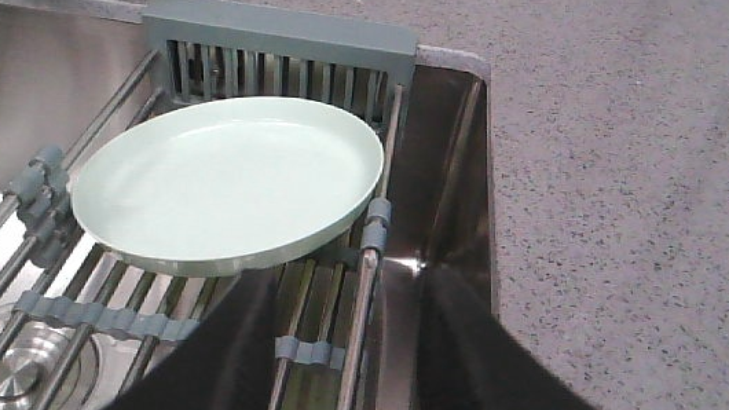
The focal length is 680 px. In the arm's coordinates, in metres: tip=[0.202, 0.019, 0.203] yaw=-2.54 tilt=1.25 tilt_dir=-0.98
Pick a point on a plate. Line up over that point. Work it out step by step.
Plate: at (220, 187)
Where the gripper would land: below the image
Error right in the image ≈ -0.067 m
Error up in the image ≈ 0.239 m
Image right, in the arm's axes = (cos(yaw), sin(yaw)) = (cos(-2.54), sin(-2.54)) = (-0.824, -0.566)
Image up, in the arm's axes = (-sin(yaw), cos(yaw)) = (0.566, -0.824)
Move = error right * image right + error up * image up = -0.067 * (-0.824, -0.566) + 0.239 * (0.566, -0.824) = (0.190, -0.159) m
Goal = tip + move = (0.202, 0.019) + (0.190, -0.159) = (0.392, -0.140) m
Length of the move = sqrt(0.190^2 + (-0.159)^2) = 0.248 m
Lined up before moving (within 0.02 m)? 0.248 >= 0.02, so no
